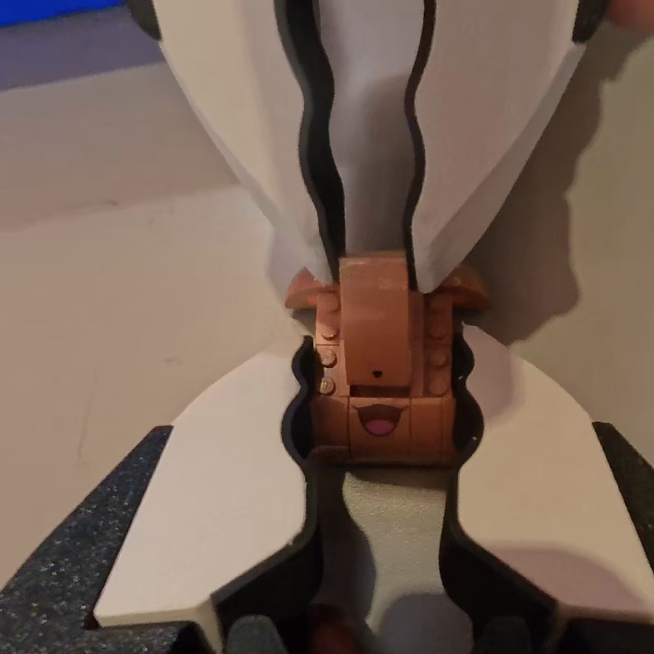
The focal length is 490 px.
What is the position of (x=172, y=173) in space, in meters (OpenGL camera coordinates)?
(-0.052, 0.053, -0.188)

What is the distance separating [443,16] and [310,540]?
8.1 cm

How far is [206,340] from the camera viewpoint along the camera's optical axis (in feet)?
0.53

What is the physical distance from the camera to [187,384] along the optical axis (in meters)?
0.16

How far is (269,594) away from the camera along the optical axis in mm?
67

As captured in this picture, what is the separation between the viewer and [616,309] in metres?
0.14

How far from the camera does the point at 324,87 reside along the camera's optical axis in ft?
0.31

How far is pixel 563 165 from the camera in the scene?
0.16 m

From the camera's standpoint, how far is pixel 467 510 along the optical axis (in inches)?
2.79

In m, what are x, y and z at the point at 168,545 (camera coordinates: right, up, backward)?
(-0.022, -0.032, -0.071)

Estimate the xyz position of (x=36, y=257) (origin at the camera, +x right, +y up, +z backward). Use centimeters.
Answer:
(-9.7, 2.2, -18.4)

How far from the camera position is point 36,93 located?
210mm

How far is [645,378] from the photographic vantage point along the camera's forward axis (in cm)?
13.5
